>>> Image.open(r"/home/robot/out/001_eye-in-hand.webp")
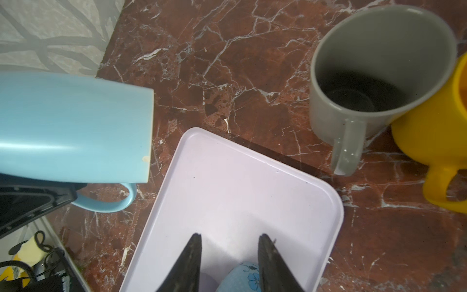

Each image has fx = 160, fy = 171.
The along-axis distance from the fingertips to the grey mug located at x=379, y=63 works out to 11 cm.
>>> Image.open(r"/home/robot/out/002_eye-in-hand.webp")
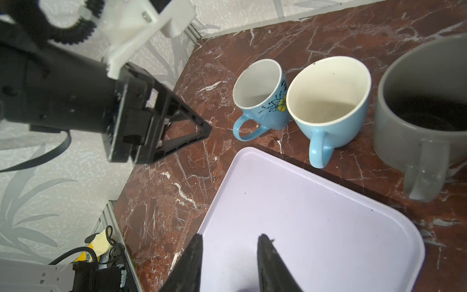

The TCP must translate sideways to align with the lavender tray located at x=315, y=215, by 13 cm right.
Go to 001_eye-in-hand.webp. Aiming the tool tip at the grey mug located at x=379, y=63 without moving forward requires 15 cm right and 8 cm up.
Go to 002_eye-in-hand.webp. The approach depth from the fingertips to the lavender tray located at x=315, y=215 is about 11 cm.
